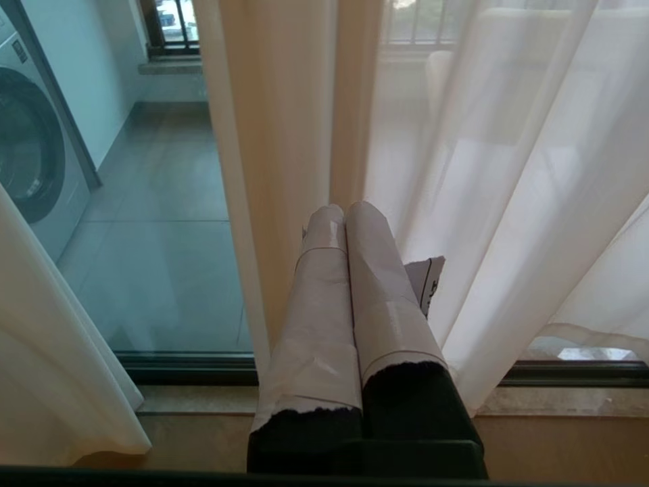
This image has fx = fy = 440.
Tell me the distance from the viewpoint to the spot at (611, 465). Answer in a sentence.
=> The spot at (611, 465) sits 1.173 m from the camera.
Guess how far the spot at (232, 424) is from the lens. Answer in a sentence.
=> The z-distance from the camera to the spot at (232, 424) is 1.165 m.
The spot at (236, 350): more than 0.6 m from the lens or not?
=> Yes.
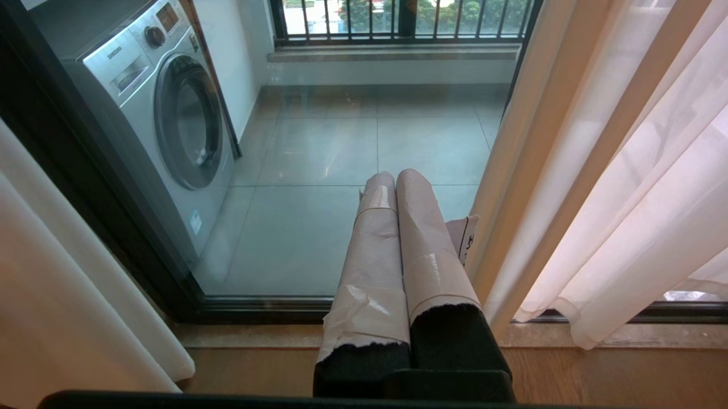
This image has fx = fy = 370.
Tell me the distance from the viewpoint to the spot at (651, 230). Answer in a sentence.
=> The spot at (651, 230) sits 0.866 m from the camera.
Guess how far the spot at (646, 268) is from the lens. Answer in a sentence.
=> The z-distance from the camera to the spot at (646, 268) is 0.898 m.
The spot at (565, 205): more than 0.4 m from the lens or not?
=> Yes.
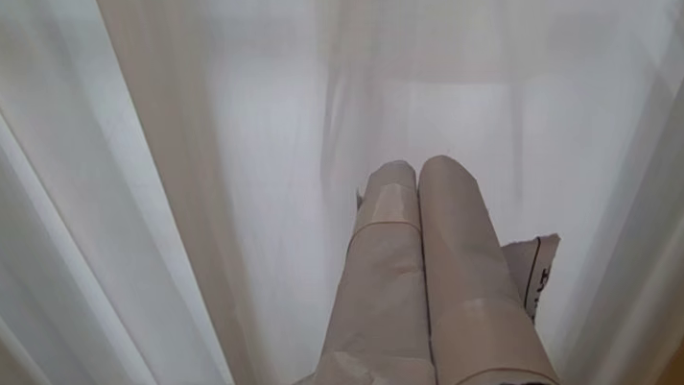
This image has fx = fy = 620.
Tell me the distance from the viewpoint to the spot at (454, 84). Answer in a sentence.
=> The spot at (454, 84) sits 0.722 m from the camera.
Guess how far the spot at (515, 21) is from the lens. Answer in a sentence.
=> The z-distance from the camera to the spot at (515, 21) is 0.662 m.
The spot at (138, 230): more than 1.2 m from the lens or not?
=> No.
